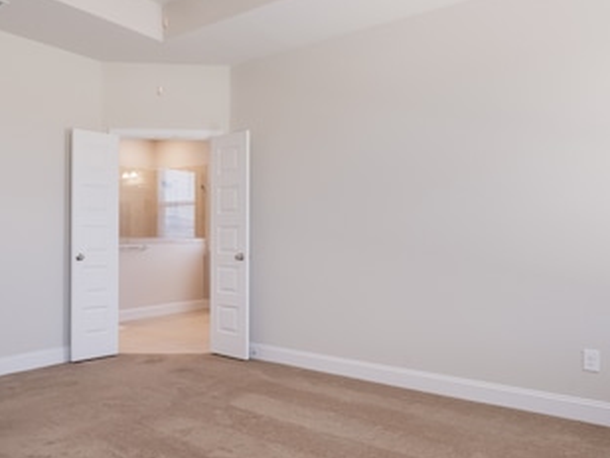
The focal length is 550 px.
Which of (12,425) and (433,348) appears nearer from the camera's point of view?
(12,425)

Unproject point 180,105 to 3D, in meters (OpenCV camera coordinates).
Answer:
(-1.22, -1.17, 5.25)

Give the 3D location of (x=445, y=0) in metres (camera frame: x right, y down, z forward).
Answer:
(0.93, -1.57, 4.09)

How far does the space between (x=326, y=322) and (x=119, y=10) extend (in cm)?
300

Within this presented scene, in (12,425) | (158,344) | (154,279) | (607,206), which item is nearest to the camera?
(12,425)

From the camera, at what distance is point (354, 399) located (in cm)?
383

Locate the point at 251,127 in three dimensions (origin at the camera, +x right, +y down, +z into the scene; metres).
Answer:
(-0.53, -0.93, 5.17)

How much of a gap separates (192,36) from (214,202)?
1523 mm

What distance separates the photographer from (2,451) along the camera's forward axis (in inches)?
104

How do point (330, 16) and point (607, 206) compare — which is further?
point (330, 16)

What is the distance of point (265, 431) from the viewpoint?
10.3 feet

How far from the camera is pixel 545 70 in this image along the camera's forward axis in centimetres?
381

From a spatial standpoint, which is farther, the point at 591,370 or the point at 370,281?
the point at 370,281

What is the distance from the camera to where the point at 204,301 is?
333 inches

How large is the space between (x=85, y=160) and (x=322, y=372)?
279 centimetres

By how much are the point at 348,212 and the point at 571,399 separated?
79.0 inches

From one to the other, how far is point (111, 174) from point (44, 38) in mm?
1274

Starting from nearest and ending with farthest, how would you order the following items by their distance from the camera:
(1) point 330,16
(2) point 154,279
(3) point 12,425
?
(3) point 12,425
(1) point 330,16
(2) point 154,279

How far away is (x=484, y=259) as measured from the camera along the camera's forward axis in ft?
13.0

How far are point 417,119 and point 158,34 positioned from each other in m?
2.22

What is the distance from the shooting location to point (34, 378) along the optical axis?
13.4ft

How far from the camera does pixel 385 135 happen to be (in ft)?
14.5

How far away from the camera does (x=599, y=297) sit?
3588 millimetres
